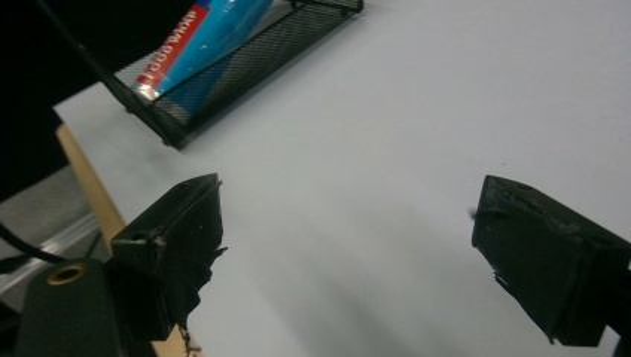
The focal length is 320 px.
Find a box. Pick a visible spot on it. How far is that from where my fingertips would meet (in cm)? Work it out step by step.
Where the fingertips would meet: pixel (340, 197), depth ≈ 11.2 cm
Box: pixel (201, 37), depth ≈ 31.0 cm
Ahead = object depth − fingertip depth = 31.0 − 11.2 = 19.8 cm
Right of the fingertips ≈ -11.8 cm
Down from the fingertips ≈ -14.2 cm
Straight-line distance = √(ahead² + right² + down²) = √(19.8² + (-11.8)² + (-14.2)²) = 27.1 cm
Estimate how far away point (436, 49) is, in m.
0.347
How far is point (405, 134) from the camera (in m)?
0.278
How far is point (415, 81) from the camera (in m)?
0.321
